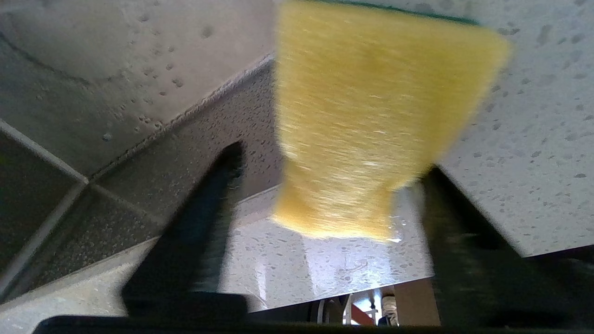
The 3D distance between the spot at column 294, row 261 and the spot at column 283, row 282 comes to 33 millimeters.
The actual distance between the spot at column 92, row 81 and the spot at column 159, row 89 is close to 93 millimeters.
Looking through the camera, the spot at column 294, row 261 is about 195 millimeters away.
From the viewpoint of this photo, the spot at column 246, row 103 is 286 millimeters away.
The range from the camera to the spot at column 92, row 81 is 372 millimeters.
Of the two, the spot at column 283, row 282 and the spot at column 573, row 127, the farther is the spot at column 283, row 282.
From where the picture was taken, the spot at column 500, row 182 is about 129 millimeters away.
From the lens, the spot at column 159, row 89 is about 361 millimeters away.
